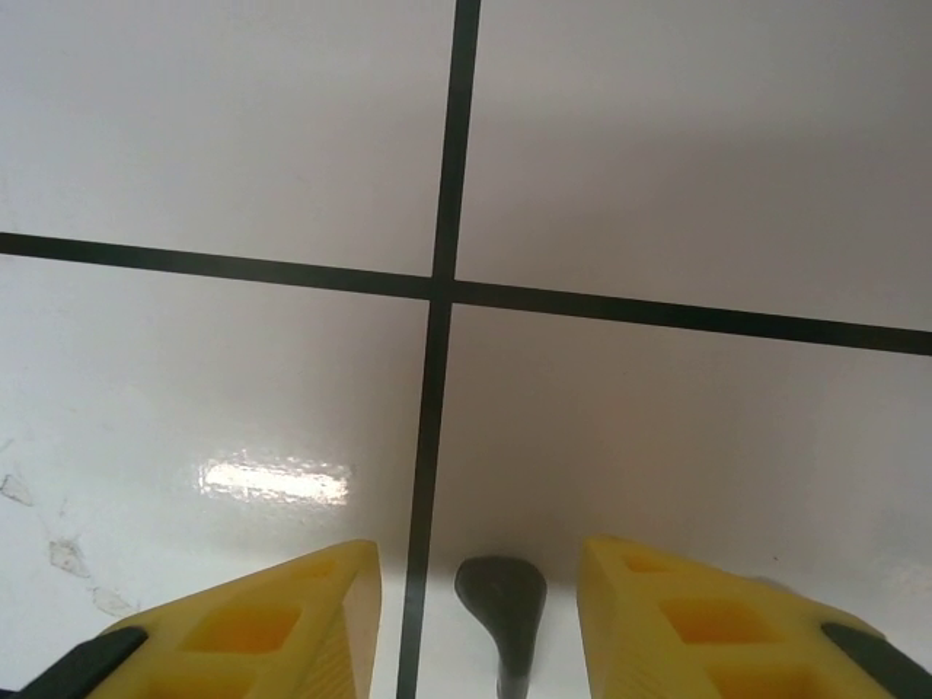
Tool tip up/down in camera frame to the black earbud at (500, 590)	Down.
